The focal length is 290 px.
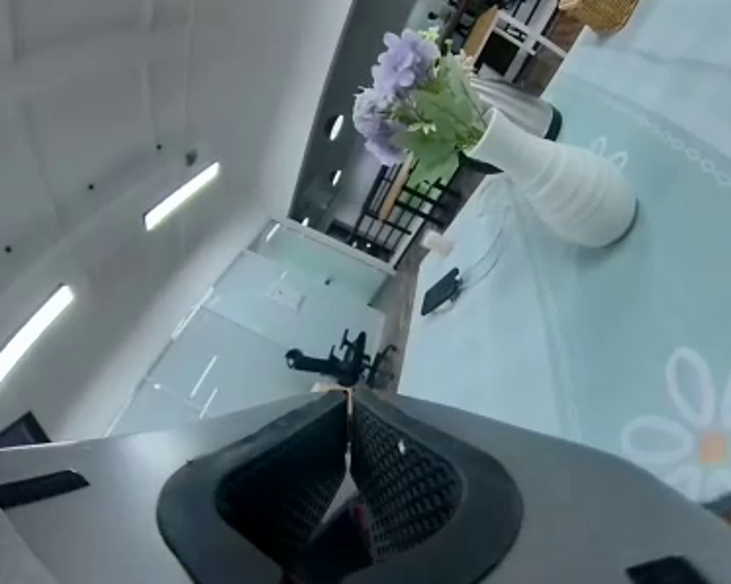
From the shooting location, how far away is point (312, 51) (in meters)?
2.93

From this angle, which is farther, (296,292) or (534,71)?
(296,292)

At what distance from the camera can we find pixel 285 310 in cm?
382.4

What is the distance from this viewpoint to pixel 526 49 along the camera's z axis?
238.6cm

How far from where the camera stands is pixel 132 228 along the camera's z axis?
118.12 inches

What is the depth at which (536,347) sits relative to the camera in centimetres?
35.4

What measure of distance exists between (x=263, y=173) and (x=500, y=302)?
4.71 meters

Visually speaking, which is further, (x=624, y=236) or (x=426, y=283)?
(x=426, y=283)

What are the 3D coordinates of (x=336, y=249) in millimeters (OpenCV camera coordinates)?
(-476, -684, 4776)

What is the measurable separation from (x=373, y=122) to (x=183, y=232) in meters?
4.46

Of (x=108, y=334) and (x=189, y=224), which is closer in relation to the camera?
(x=108, y=334)

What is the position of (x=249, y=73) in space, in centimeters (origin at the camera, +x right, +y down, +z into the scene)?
(-152.4, -286.3, 310.7)

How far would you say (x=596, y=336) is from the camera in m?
0.27

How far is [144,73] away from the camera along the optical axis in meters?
2.12

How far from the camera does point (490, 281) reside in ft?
1.75

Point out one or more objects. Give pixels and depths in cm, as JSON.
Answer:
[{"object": "vase", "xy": [561, 189], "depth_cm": 25.8}]

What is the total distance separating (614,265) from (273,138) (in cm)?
453.1

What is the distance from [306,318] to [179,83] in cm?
340.7
